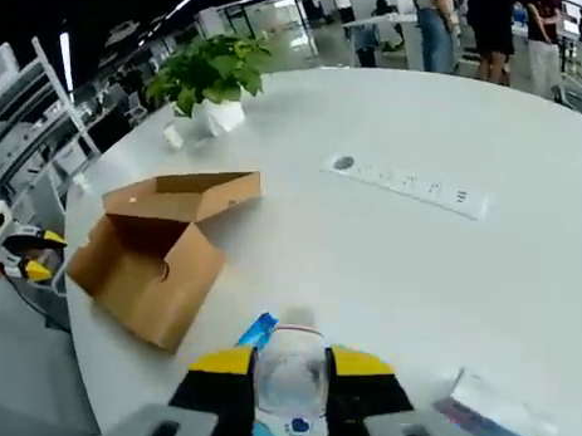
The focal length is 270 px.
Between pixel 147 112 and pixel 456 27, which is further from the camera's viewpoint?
pixel 147 112

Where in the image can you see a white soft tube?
(291, 397)

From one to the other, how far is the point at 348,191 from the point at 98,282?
510 mm

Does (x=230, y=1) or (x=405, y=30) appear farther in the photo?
(x=230, y=1)

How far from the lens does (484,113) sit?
0.458 meters

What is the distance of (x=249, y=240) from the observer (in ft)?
1.290

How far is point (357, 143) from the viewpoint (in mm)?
494

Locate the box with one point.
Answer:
(160, 240)

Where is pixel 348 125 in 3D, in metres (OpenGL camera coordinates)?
(0.129, 0.209, -0.559)

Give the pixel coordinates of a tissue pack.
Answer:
(493, 403)

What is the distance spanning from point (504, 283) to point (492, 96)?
0.583 meters

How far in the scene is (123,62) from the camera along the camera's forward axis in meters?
4.049

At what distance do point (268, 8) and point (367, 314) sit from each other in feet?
21.080

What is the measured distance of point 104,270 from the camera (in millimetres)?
438

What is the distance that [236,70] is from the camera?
59.1 centimetres

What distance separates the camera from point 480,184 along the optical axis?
32.9 cm

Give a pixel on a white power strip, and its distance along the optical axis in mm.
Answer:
(411, 187), 369 mm

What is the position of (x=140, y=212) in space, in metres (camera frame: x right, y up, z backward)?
(-0.253, 0.010, -0.394)

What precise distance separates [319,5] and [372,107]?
5.760 metres

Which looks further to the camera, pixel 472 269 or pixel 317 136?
pixel 317 136

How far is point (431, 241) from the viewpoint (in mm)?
296
